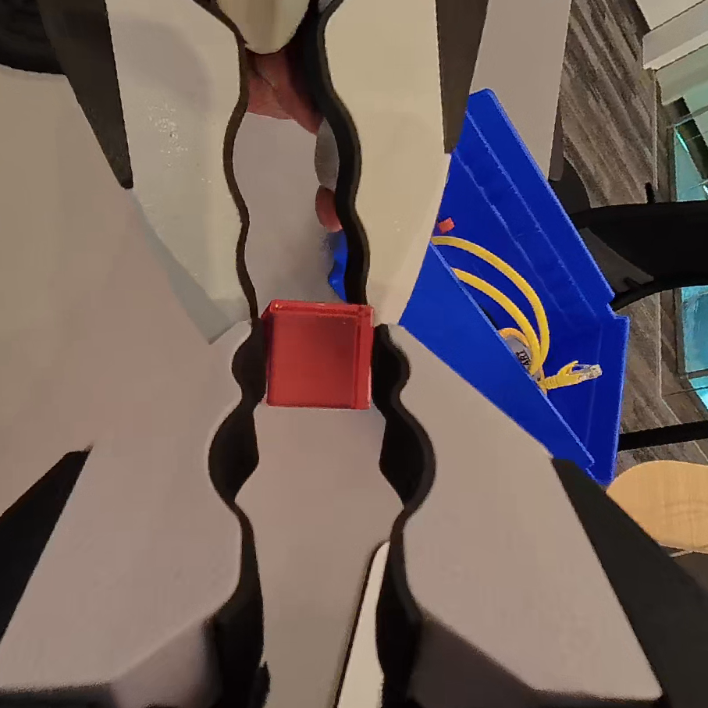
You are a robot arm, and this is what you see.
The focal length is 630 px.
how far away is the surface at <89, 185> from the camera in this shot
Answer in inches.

14.0 inches

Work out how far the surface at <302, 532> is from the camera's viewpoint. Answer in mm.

404 millimeters

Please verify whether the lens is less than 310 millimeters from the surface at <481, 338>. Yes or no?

no

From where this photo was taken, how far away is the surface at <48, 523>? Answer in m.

0.078 meters

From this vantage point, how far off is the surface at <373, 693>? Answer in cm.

40.6 centimeters

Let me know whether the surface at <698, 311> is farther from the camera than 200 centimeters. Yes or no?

yes

